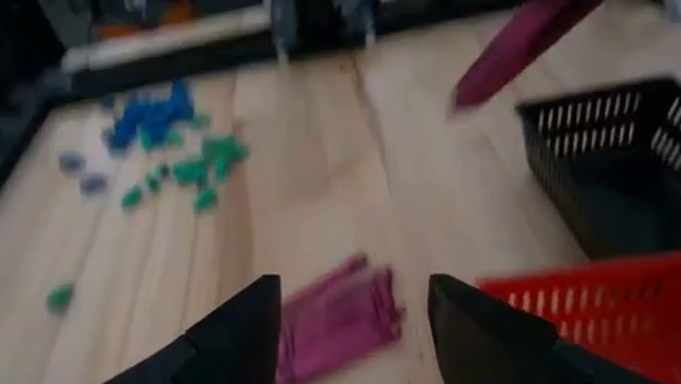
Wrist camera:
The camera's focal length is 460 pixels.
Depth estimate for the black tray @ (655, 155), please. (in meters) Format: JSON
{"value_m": 0.347}
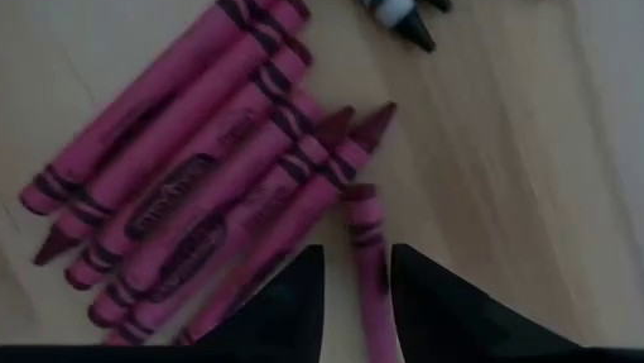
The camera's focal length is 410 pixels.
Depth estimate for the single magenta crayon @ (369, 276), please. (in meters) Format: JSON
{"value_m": 0.111}
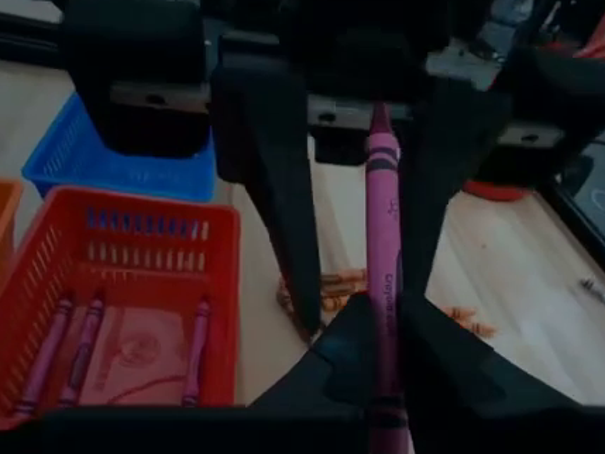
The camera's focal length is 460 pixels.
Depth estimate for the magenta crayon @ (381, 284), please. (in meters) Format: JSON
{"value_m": 0.101}
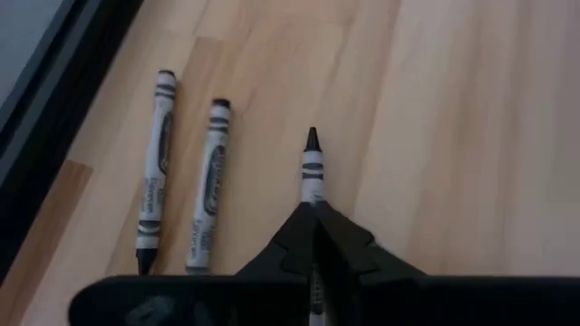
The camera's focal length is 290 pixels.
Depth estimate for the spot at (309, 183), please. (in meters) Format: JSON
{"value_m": 0.103}
